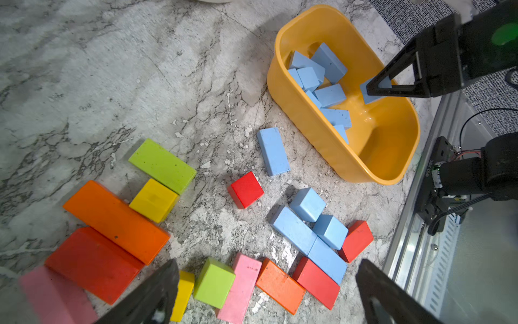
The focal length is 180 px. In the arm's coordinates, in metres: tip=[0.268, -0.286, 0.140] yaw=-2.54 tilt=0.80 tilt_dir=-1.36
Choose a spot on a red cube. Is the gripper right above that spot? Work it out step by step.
Red cube: at (245, 190)
Where the gripper would land: (224, 239)
Error right in the picture: about 0.015 m
Error up in the picture: about 0.049 m
Picture right, in the arm's axes = (cos(yaw), sin(yaw)) = (cos(-2.54), sin(-2.54)) = (-0.824, -0.566)
Picture up, in the arm's axes = (-sin(yaw), cos(yaw)) = (0.566, -0.824)
Move = error right * picture right + error up * picture up = 0.015 * (-0.824, -0.566) + 0.049 * (0.566, -0.824) = (0.015, -0.049) m
New position = tip + move = (0.268, -0.286) + (0.015, -0.049) = (0.283, -0.335) m
Distance to move = sqrt(0.015^2 + (-0.049)^2) = 0.051 m
Lined up (within 0.02 m)? 0.051 >= 0.02, so no
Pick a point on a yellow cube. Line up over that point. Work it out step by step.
Yellow cube: at (153, 203)
Where the gripper would land: (224, 239)
Error right in the picture: about -0.072 m
Error up in the picture: about 0.035 m
Picture right, in the arm's axes = (cos(yaw), sin(yaw)) = (cos(-2.54), sin(-2.54)) = (-0.824, -0.566)
Picture up, in the arm's axes = (-sin(yaw), cos(yaw)) = (0.566, -0.824)
Move = error right * picture right + error up * picture up = -0.072 * (-0.824, -0.566) + 0.035 * (0.566, -0.824) = (0.079, 0.012) m
New position = tip + move = (0.268, -0.286) + (0.079, 0.012) = (0.347, -0.274) m
Distance to move = sqrt(0.079^2 + 0.012^2) = 0.080 m
Lined up before moving (within 0.02 m)? 0.080 >= 0.02, so no
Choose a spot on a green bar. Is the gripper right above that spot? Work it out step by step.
Green bar: at (152, 158)
Where the gripper would land: (224, 239)
Error right in the picture: about -0.081 m
Error up in the picture: about 0.078 m
Picture right, in the arm's axes = (cos(yaw), sin(yaw)) = (cos(-2.54), sin(-2.54)) = (-0.824, -0.566)
Picture up, in the arm's axes = (-sin(yaw), cos(yaw)) = (0.566, -0.824)
Move = error right * picture right + error up * picture up = -0.081 * (-0.824, -0.566) + 0.078 * (0.566, -0.824) = (0.111, -0.018) m
New position = tip + move = (0.268, -0.286) + (0.111, -0.018) = (0.379, -0.304) m
Distance to move = sqrt(0.111^2 + (-0.018)^2) = 0.112 m
Lined up (within 0.02 m)? 0.112 >= 0.02, so no
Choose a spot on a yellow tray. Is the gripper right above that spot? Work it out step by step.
Yellow tray: at (384, 133)
Where the gripper would land: (224, 239)
Error right in the picture: about 0.267 m
Error up in the picture: about 0.156 m
Picture right, in the arm's axes = (cos(yaw), sin(yaw)) = (cos(-2.54), sin(-2.54)) = (-0.824, -0.566)
Picture up, in the arm's axes = (-sin(yaw), cos(yaw)) = (0.566, -0.824)
Move = error right * picture right + error up * picture up = 0.267 * (-0.824, -0.566) + 0.156 * (0.566, -0.824) = (-0.132, -0.280) m
New position = tip + move = (0.268, -0.286) + (-0.132, -0.280) = (0.136, -0.566) m
Distance to move = sqrt((-0.132)^2 + (-0.280)^2) = 0.310 m
Lined up (within 0.02 m)? 0.310 >= 0.02, so no
